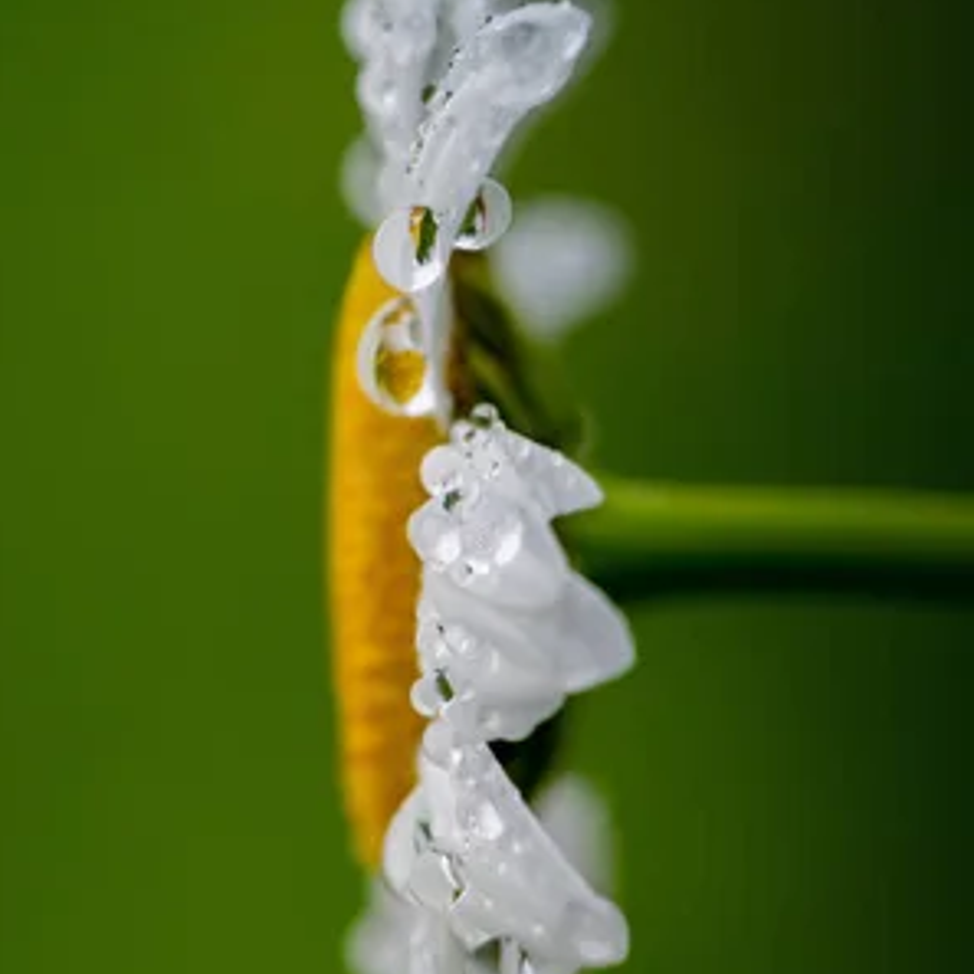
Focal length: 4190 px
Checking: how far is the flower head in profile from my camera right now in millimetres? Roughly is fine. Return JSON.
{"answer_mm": 87}

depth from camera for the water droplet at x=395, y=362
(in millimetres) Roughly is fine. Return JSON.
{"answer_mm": 94}

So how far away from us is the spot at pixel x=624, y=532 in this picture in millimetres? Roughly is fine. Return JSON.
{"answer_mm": 98}

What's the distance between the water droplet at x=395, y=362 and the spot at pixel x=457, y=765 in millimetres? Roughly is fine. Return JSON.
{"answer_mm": 11}

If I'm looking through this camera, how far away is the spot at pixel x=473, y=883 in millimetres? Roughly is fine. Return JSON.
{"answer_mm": 86}

